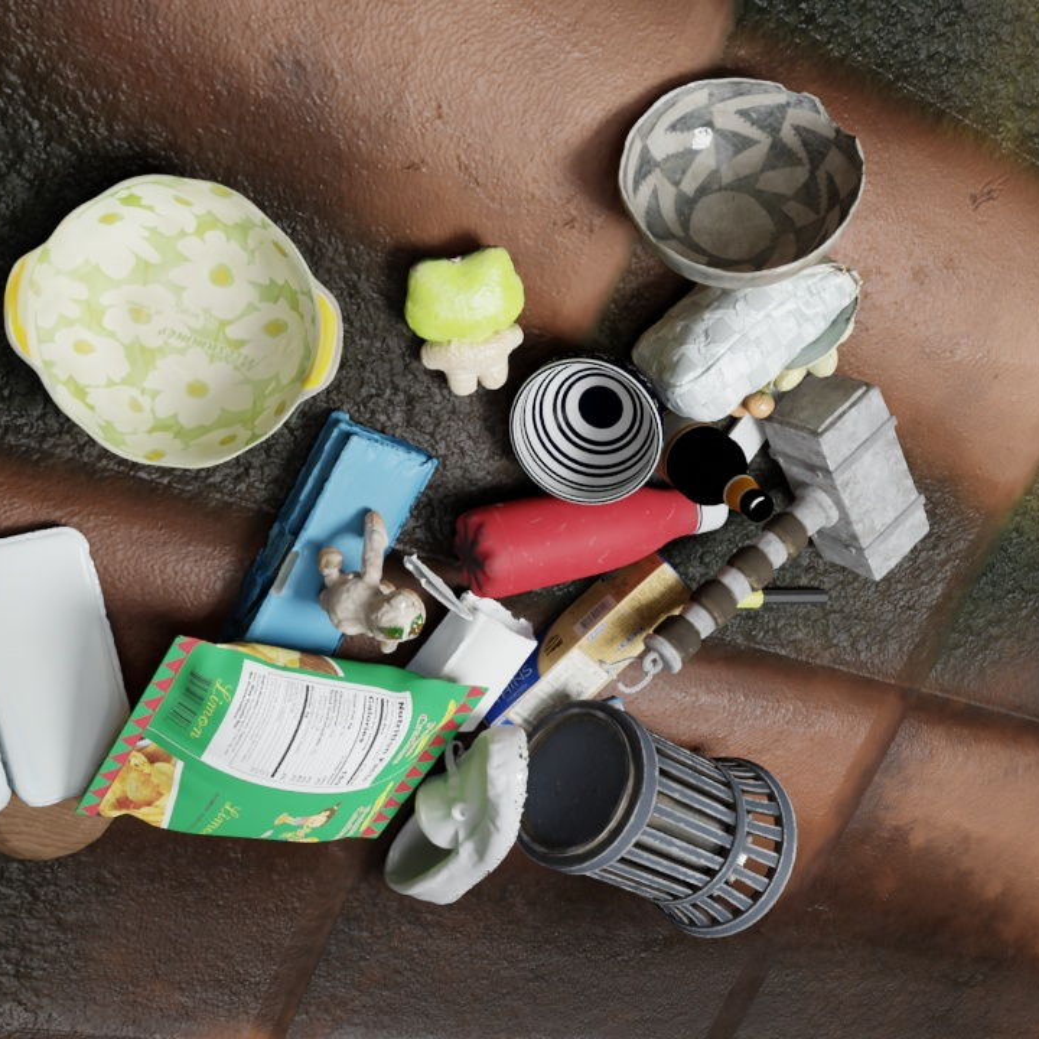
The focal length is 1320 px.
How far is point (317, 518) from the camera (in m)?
0.998
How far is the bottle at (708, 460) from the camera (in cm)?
104.1
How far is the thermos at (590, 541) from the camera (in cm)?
109.1
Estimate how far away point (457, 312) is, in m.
0.972
